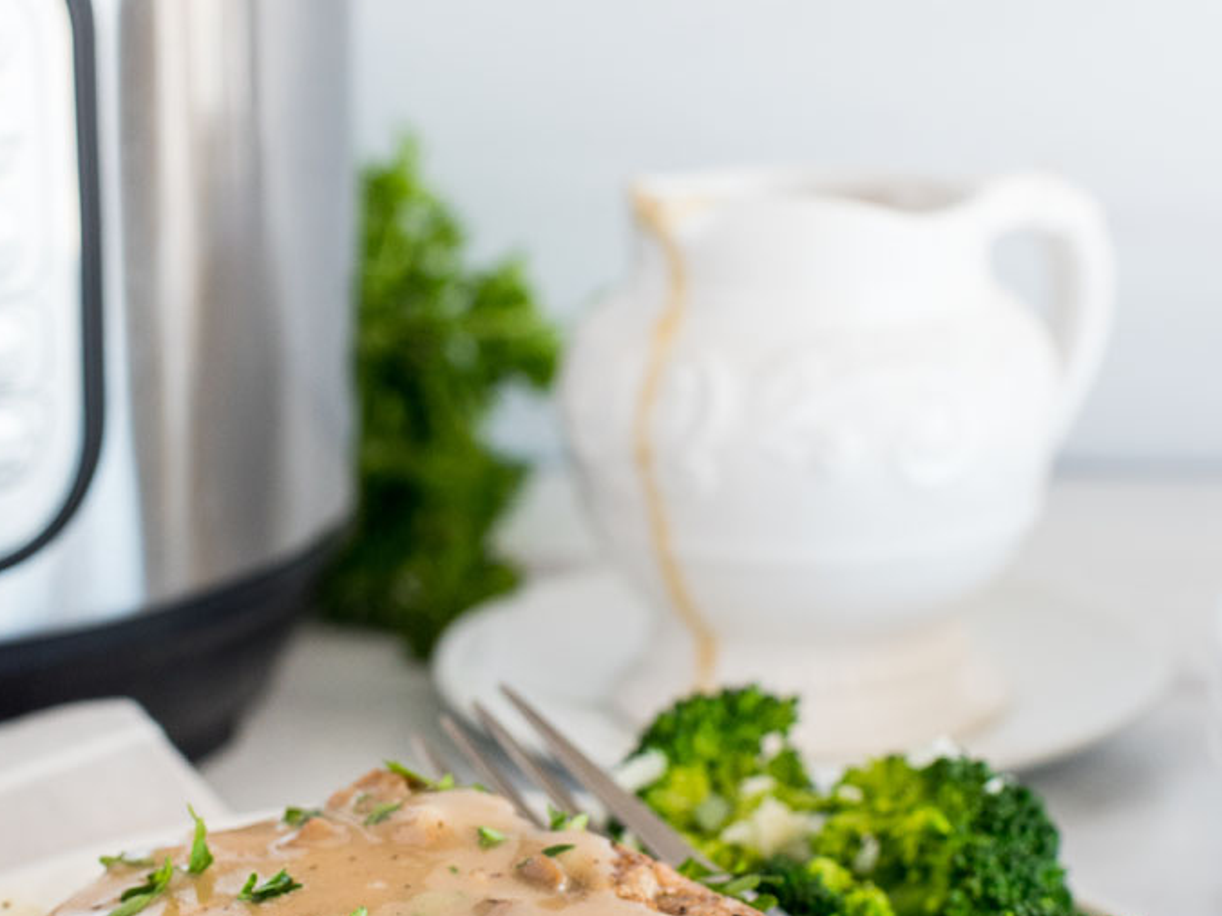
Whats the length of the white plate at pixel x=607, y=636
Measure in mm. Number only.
161
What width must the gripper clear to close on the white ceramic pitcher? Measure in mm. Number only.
106
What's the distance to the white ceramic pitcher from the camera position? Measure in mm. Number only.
714
